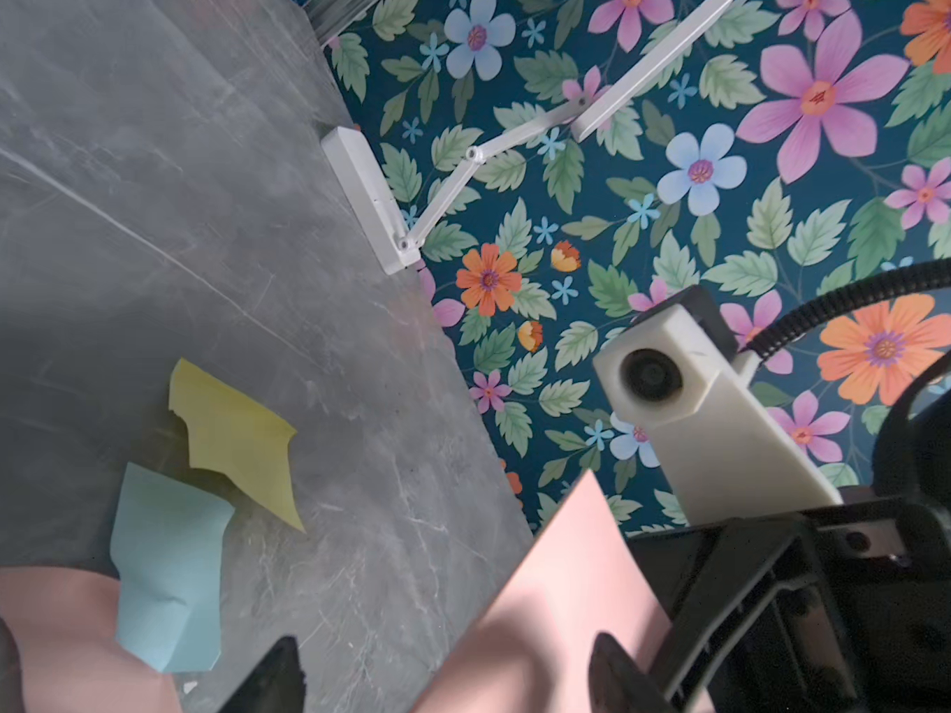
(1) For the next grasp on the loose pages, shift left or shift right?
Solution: left
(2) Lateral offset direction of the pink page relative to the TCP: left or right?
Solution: right
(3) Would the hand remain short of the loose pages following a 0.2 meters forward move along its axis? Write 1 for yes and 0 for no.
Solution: 0
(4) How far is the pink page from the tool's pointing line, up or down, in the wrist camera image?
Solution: up 0.005 meters
